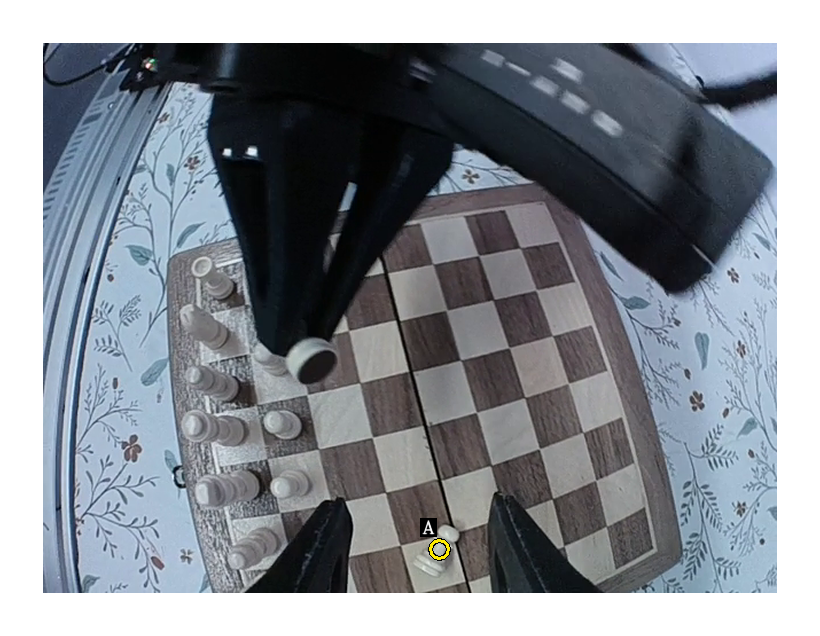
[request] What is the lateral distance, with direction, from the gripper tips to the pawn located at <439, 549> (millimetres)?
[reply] 13 millimeters right.
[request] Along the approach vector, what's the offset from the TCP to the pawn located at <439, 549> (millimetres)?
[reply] Roughly 49 millimeters.
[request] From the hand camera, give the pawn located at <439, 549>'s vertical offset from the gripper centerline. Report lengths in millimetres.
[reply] The pawn located at <439, 549> is 103 millimeters down.
